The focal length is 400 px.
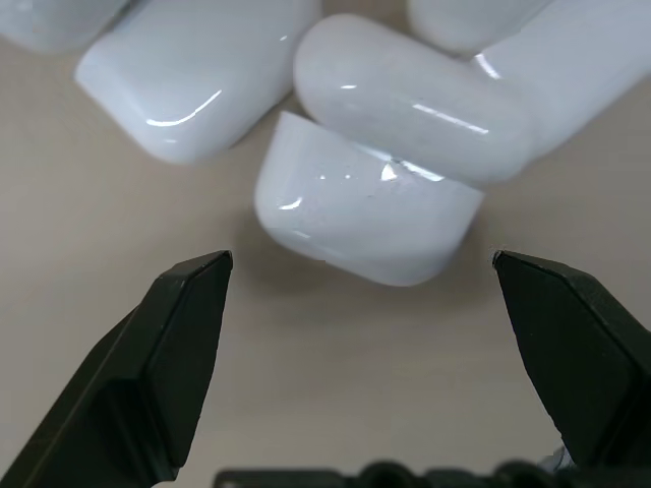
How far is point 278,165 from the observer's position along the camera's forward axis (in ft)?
0.285

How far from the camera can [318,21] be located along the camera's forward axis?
0.255ft

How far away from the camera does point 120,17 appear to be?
0.070 m

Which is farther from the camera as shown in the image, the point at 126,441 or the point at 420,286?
the point at 420,286

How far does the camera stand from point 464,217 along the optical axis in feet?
0.284

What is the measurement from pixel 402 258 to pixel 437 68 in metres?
0.039

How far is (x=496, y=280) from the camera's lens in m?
0.099

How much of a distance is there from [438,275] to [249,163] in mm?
54

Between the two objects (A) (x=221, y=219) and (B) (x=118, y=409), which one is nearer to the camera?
(B) (x=118, y=409)

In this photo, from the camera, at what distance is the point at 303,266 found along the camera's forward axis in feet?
0.331

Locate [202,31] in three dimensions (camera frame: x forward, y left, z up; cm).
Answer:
(7.3, 2.2, 3.9)

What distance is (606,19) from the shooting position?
75 mm

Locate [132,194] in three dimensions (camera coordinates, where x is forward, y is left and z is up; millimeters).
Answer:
(96, 47, 12)

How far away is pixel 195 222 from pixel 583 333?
85 millimetres

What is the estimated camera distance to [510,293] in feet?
0.299

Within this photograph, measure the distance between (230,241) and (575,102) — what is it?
8.1 cm

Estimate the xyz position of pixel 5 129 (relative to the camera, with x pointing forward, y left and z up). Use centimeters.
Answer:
(9.0, 7.3, 2.7)

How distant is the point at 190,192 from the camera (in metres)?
0.096

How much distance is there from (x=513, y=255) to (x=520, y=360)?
2.7 centimetres

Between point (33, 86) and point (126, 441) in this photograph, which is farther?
point (33, 86)
